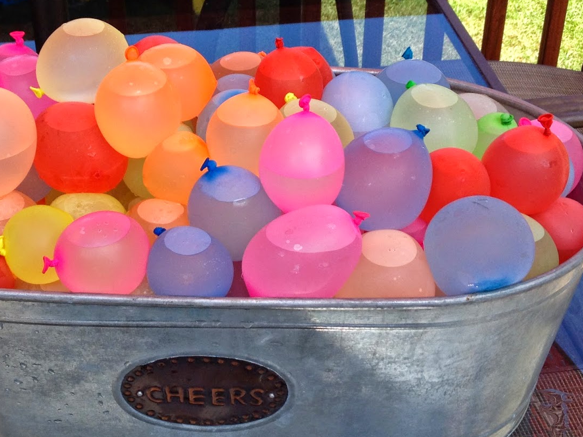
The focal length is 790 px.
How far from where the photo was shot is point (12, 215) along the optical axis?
0.69 metres

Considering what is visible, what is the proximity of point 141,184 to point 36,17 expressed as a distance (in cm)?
43

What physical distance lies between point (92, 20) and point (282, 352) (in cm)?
40

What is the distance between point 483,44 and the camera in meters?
2.24

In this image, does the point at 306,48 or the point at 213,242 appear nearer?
the point at 213,242

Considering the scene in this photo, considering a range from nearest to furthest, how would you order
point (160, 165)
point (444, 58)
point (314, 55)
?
point (160, 165) < point (314, 55) < point (444, 58)

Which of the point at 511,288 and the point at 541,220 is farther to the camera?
the point at 541,220

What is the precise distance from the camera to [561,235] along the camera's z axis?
2.34 ft

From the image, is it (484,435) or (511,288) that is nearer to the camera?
(511,288)

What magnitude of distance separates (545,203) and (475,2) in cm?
225

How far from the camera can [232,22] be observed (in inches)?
54.8

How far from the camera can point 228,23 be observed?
139 cm

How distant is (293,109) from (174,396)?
11.2 inches

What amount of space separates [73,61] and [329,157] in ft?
0.92

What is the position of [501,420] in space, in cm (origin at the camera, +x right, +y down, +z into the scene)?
(19, 18, 73)

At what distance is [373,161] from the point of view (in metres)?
0.67

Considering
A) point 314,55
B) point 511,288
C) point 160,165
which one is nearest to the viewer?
point 511,288

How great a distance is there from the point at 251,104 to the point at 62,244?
0.21 m

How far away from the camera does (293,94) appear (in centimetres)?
80

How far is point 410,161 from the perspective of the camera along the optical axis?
0.66 metres

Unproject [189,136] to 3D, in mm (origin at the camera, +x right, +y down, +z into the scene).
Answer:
(-94, -76, 727)

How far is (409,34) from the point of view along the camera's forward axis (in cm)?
133

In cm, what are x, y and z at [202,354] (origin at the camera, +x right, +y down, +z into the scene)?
(-7, 11, 62)
